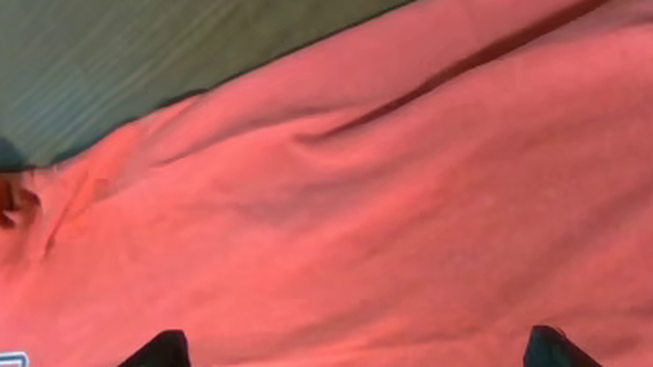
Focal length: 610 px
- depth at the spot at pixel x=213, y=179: 0.320 metres
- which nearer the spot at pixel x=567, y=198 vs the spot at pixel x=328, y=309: The spot at pixel x=567, y=198
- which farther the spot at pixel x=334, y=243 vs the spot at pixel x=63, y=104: The spot at pixel x=63, y=104
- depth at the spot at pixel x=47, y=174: 0.387 metres
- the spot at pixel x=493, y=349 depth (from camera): 0.254 metres
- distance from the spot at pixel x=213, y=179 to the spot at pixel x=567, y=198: 0.175 metres
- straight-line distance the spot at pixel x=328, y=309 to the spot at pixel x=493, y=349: 0.080 metres
